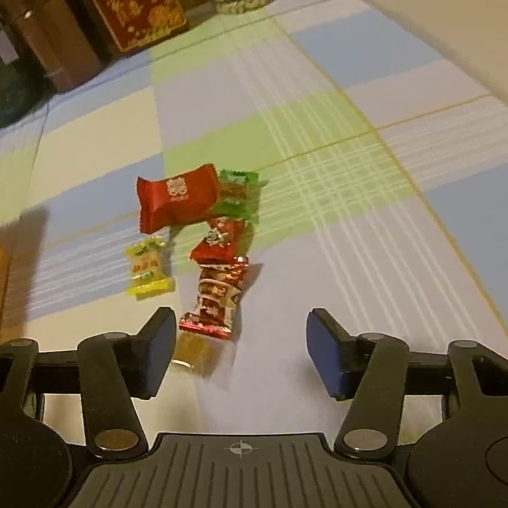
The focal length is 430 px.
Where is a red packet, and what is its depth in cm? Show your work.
Pixel: (176, 197)
Edge pixels: (139, 207), (220, 190)
Span in the image = √((220 - 139)² + (207 - 190)²) = 83 px
Physical span ≈ 6.1 cm
Depth = focal length · physical span / span in the image = 430 · 6.1 / 83 = 31.6 cm
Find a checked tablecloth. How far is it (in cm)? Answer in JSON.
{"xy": [355, 117], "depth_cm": 34.1}
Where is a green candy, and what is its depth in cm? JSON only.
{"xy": [239, 191], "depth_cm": 30.4}
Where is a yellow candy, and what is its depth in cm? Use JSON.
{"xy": [146, 268], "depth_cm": 29.0}
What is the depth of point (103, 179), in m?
0.393
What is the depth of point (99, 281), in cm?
30.8
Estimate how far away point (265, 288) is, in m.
0.261
